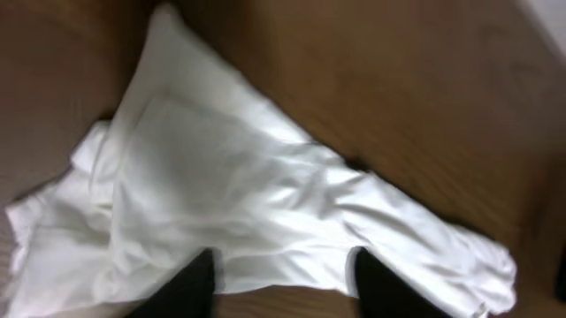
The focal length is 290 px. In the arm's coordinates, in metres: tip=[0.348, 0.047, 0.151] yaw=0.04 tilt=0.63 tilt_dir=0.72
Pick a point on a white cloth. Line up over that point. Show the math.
White cloth: at (201, 173)
Going straight down, the gripper lands at: (193, 192)
Error right in the image ≈ 0.007 m
Error up in the image ≈ 0.014 m
Image right, in the arm's axes = (cos(yaw), sin(yaw)) = (cos(0.04), sin(0.04)) = (0.999, 0.040)
Image up, in the arm's axes = (-sin(yaw), cos(yaw)) = (-0.040, 0.999)
Move = error right * image right + error up * image up = 0.007 * (0.999, 0.040) + 0.014 * (-0.040, 0.999) = (0.006, 0.014) m
New position = tip + move = (0.348, 0.047) + (0.006, 0.014) = (0.354, 0.061) m
Distance to move = sqrt(0.006^2 + 0.014^2) = 0.015 m
Lined up already (within 0.02 m)? 0.015 < 0.02, so yes
